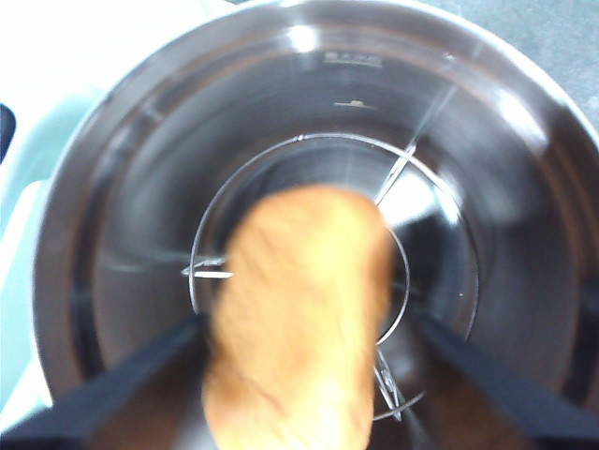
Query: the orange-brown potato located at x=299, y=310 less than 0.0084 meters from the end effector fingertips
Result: no
